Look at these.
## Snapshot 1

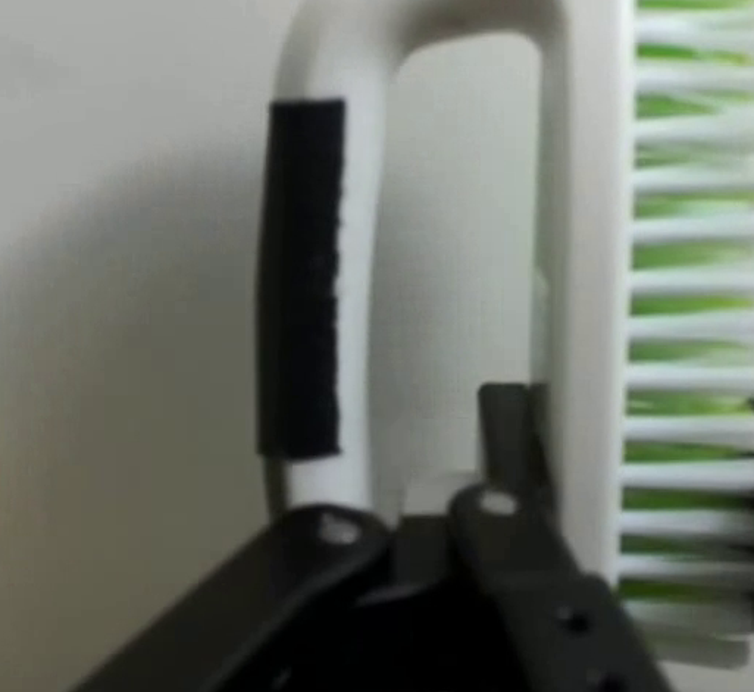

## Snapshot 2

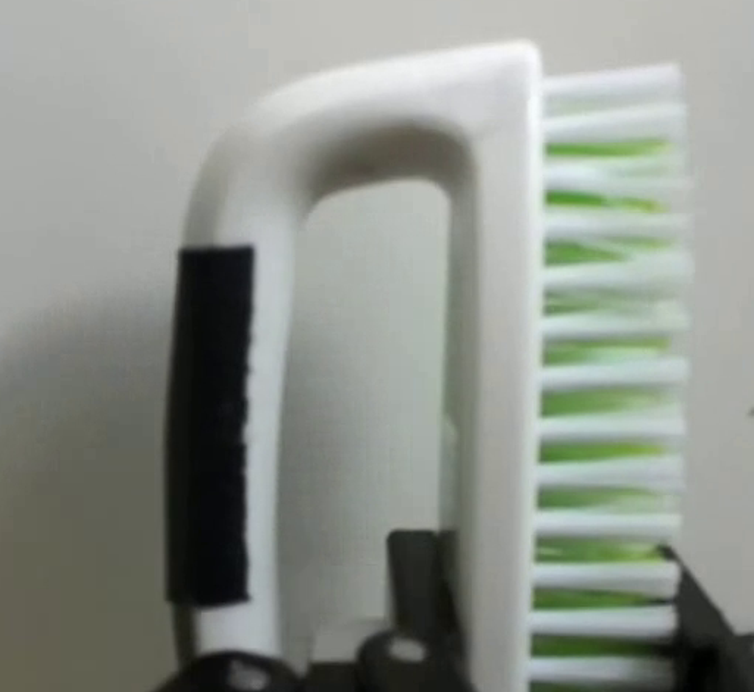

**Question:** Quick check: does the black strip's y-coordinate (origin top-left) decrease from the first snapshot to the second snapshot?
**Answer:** no

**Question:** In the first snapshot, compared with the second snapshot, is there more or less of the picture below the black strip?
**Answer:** more

